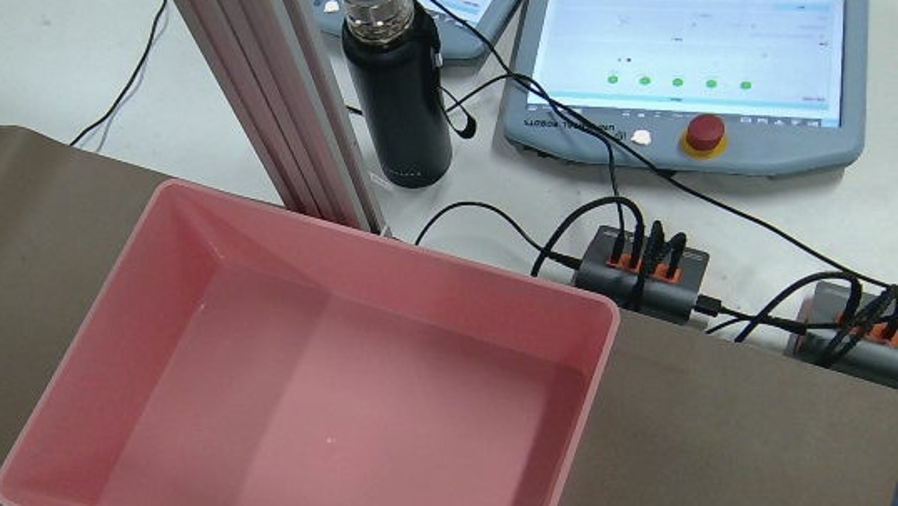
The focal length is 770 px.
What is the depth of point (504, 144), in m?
0.745
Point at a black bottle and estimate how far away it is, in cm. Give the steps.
Location: (391, 44)
Edge pixels: (354, 84), (440, 57)
Size in pixels = √((440 - 354)² + (84 - 57)²) = 90 px
Actual size ≈ 7.2 cm
Depth = focal length · actual size / size in pixels = 770 · 7.2 / 90 = 61.6 cm
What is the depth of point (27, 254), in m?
0.678
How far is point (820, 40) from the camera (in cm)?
67.9
